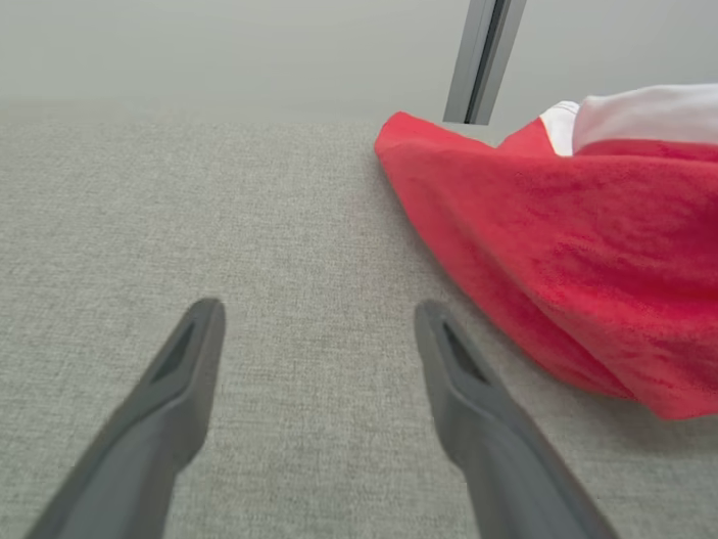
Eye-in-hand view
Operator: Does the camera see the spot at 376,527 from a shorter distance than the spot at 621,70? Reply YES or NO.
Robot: YES
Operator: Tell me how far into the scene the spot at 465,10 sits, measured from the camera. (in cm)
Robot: 60.4
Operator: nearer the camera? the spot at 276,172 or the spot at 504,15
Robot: spot at 276,172
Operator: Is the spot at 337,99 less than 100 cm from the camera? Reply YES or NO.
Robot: YES
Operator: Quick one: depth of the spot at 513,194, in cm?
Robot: 19.1
